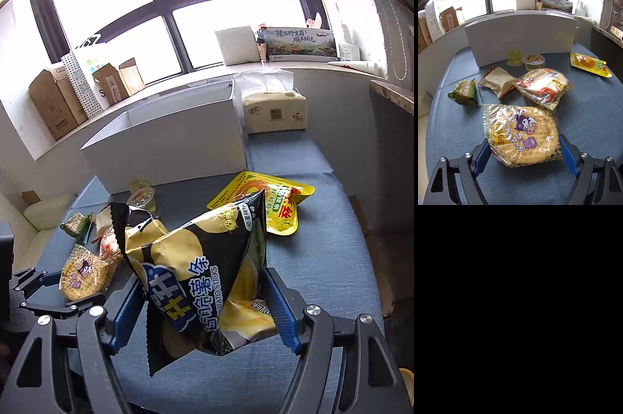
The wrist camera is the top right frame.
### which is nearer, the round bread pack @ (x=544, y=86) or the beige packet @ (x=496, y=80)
The round bread pack.

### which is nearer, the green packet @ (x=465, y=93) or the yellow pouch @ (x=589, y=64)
The green packet.

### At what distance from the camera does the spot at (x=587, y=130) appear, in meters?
Around 0.121 meters.

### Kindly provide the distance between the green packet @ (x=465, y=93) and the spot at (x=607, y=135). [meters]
Around 0.259 meters.

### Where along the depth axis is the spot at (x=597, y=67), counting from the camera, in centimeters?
Around 19.3 centimeters.

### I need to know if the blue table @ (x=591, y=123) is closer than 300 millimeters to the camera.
Yes.

